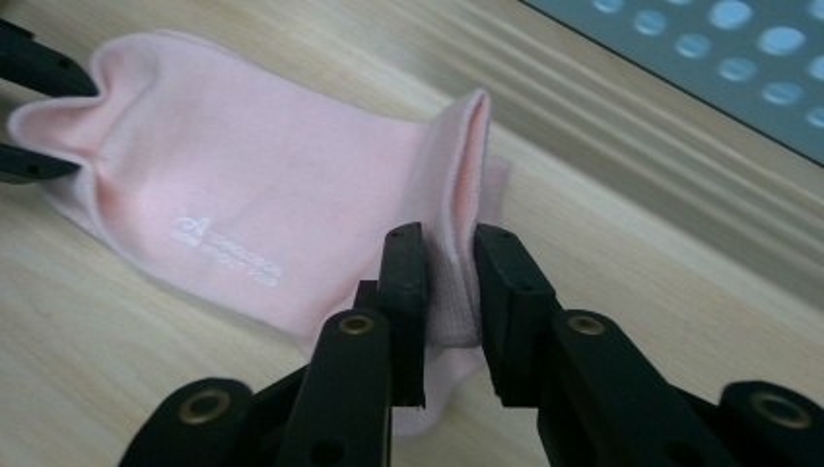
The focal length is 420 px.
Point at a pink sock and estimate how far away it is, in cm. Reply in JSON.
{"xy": [247, 183], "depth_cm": 13.9}
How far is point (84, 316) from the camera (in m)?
0.146
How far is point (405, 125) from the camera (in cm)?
14.8
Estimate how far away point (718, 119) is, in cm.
15.1
